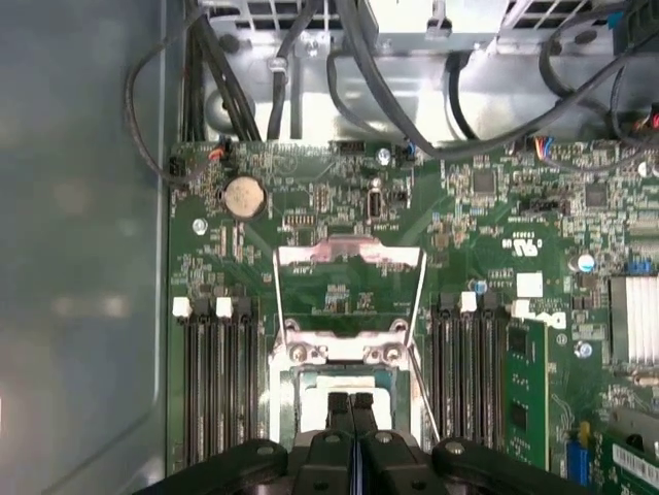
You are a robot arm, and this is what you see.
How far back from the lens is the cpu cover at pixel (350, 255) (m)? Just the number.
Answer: 0.207
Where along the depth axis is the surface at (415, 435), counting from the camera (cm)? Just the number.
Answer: 20.3
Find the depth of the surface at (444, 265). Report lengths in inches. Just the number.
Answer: 8.2
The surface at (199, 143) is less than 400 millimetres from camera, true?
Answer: yes
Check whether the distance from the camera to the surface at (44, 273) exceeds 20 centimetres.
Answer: no
